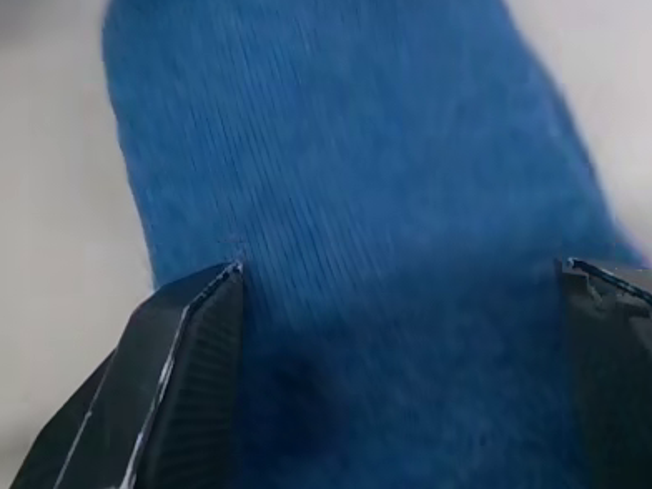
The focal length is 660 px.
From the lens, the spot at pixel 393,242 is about 10cm away.
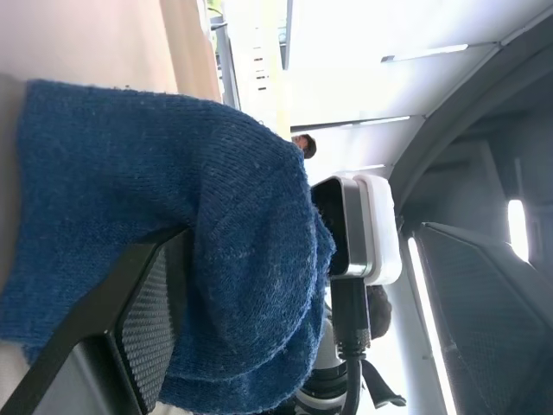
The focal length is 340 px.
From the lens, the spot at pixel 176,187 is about 10cm away.
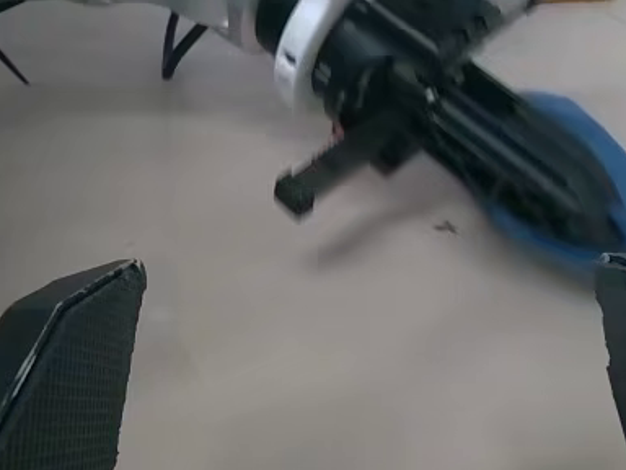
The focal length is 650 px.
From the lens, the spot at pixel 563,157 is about 20cm away.
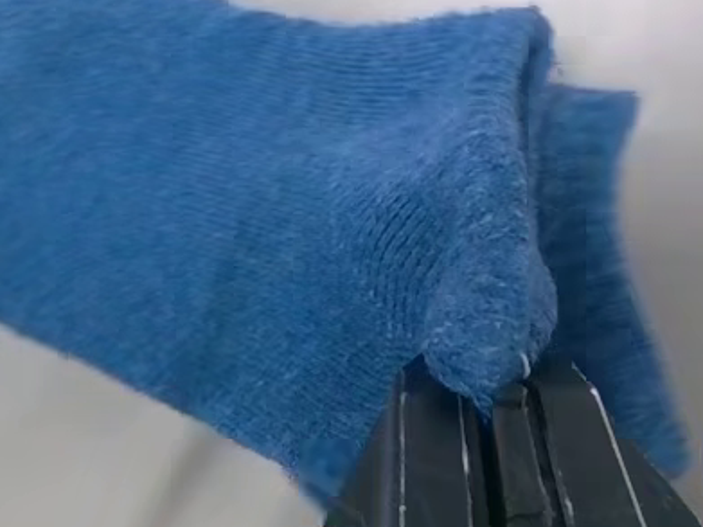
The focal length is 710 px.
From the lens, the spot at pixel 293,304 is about 12cm away.
